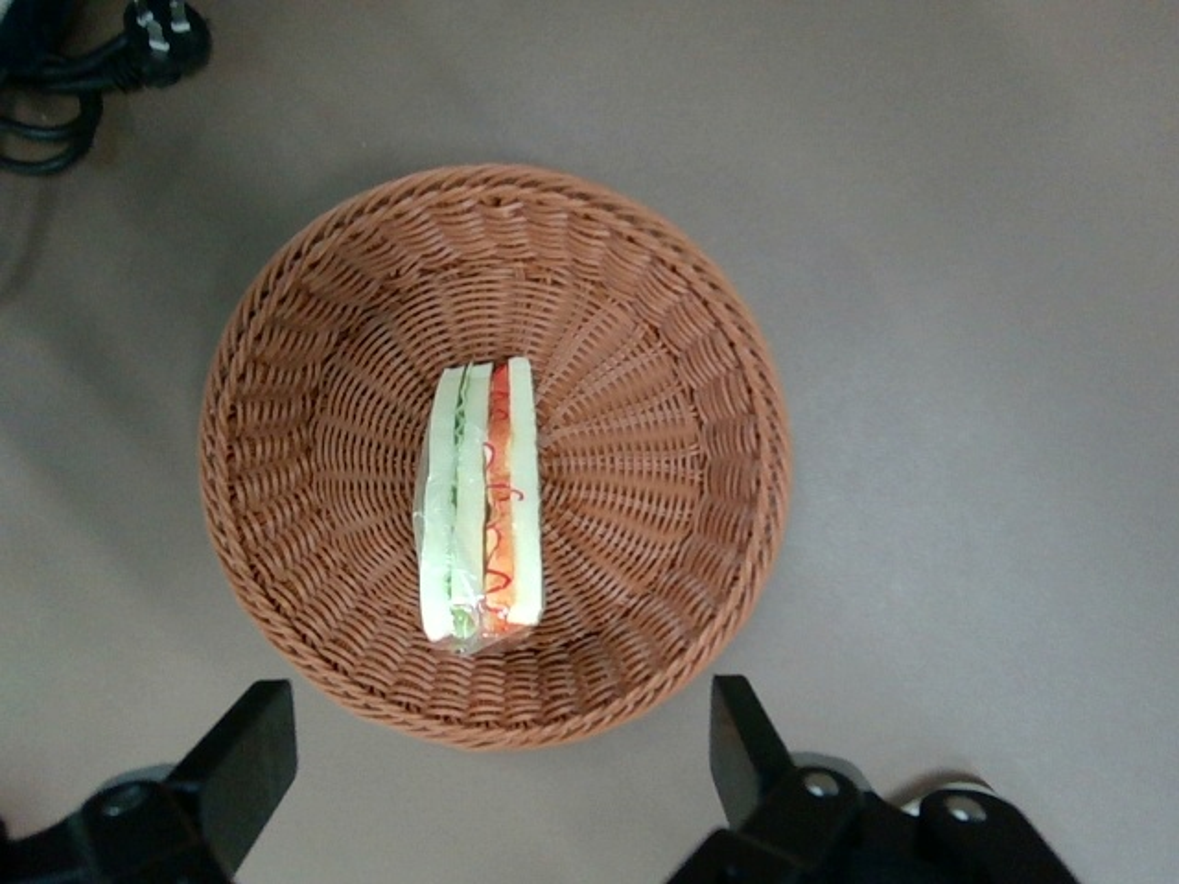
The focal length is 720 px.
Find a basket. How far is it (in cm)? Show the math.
Pixel: (444, 267)
Endpoints: (201, 457), (789, 457)
Size in the image = 789 - 201 = 588 px
Actual size: about 28.9 cm
Depth = focal length * actual size / size in the image = 720 * 28.9 / 588 = 35.4 cm
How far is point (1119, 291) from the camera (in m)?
0.379
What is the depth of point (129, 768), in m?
0.444
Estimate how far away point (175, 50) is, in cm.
36.4
